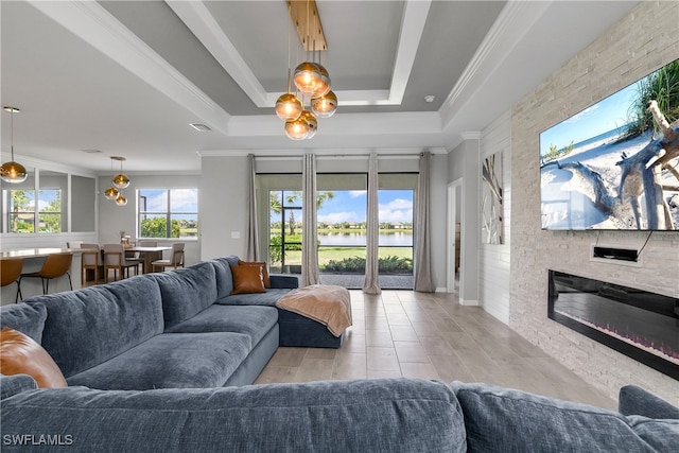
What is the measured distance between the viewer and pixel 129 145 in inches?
247

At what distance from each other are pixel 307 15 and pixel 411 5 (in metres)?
0.92

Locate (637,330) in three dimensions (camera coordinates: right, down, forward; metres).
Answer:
(1.98, 0.69, 2.10)

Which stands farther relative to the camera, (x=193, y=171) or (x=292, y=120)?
(x=193, y=171)

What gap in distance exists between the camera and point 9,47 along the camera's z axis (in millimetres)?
2719

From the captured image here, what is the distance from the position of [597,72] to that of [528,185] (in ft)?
4.23

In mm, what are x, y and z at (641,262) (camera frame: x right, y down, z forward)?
(2020, 241, 2109)

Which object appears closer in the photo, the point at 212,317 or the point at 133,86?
the point at 212,317

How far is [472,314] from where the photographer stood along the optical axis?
15.1 ft

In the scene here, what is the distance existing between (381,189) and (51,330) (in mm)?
5676

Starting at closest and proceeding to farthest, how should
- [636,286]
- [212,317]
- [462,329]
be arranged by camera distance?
[636,286] → [212,317] → [462,329]

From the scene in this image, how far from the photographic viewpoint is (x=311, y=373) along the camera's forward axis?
106 inches

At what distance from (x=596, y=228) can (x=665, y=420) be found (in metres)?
2.22

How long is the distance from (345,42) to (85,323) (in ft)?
10.8

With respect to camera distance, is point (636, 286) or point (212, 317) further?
point (212, 317)

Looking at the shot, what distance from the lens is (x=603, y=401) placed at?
2338 millimetres

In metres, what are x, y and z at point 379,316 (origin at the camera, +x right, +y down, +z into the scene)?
(0.56, 1.27, 4.45)

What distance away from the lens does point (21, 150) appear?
6594 millimetres

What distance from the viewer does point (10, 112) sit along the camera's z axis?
443cm

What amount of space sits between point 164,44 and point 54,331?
293cm

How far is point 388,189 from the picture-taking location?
6617 millimetres

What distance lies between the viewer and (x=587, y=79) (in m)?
2.64

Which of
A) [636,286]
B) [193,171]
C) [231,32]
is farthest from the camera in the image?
[193,171]
